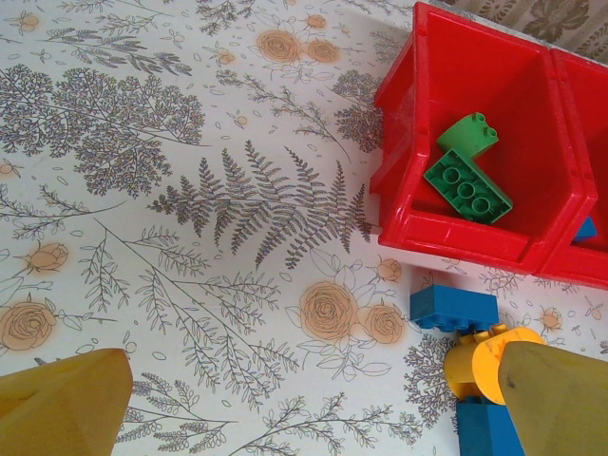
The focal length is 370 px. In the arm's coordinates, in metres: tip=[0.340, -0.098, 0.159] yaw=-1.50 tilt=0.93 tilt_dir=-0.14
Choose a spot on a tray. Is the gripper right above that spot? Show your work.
Tray: pixel (446, 228)
Where the gripper would land: (247, 389)
Offset right in the image ≈ 0.120 m
Offset up in the image ≈ 0.097 m
Image right, in the arm's axes = (cos(yaw), sin(yaw)) = (cos(-1.50), sin(-1.50)) = (0.071, -0.997)
Image up, in the arm's axes = (-sin(yaw), cos(yaw)) = (0.997, 0.071)
Move = offset right × image right + offset up × image up = 0.120 × (0.071, -0.997) + 0.097 × (0.997, 0.071) = (0.105, -0.113) m
Goal = tip + move = (0.340, -0.098) + (0.105, -0.113) = (0.445, -0.211) m
Length of the move = √(0.105² + (-0.113)²) = 0.154 m
Lined up (within 0.02 m)? 0.154 ≥ 0.02, so no
